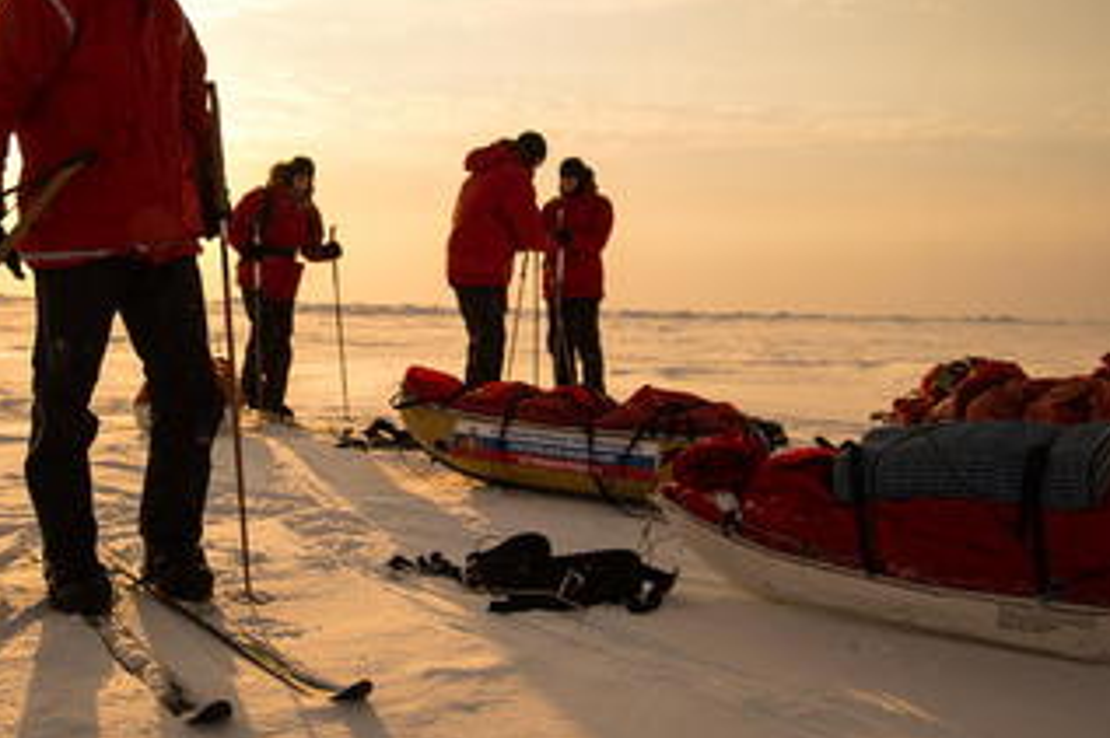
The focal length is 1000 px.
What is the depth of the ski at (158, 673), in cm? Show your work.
Edges: (87, 619), (226, 722)
Physical span ≈ 44.5 cm
Span in pixels = √((226 − 87)² + (722 − 619)²) = 173 px
Depth = focal length × physical span / span in pixels = 1000 × 44.5 / 173 = 257.2 cm
